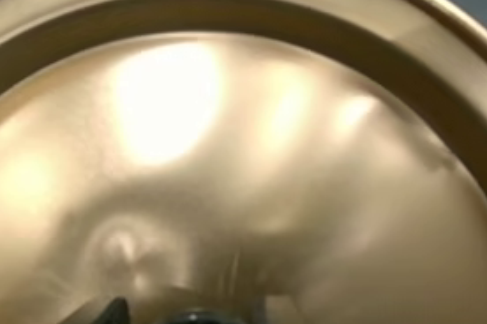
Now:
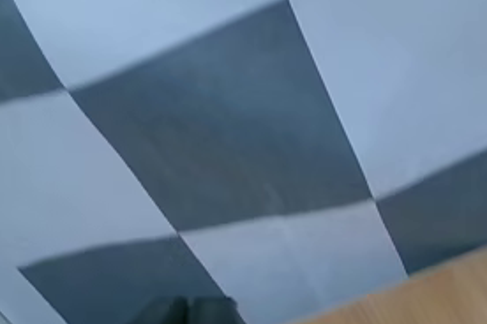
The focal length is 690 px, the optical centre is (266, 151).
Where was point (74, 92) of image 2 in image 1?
hidden
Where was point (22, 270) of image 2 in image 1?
out of view
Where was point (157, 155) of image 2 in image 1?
hidden
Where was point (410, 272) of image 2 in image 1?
out of view
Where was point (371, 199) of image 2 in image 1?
out of view
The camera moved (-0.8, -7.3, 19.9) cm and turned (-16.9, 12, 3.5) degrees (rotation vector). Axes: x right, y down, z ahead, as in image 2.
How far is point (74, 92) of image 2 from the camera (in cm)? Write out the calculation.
In image 1: hidden, so can't triangulate
Depth by eye ~ 46.6 cm
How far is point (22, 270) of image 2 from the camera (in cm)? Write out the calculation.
In image 1: out of view, so can't triangulate
Depth by eye ~ 58.9 cm
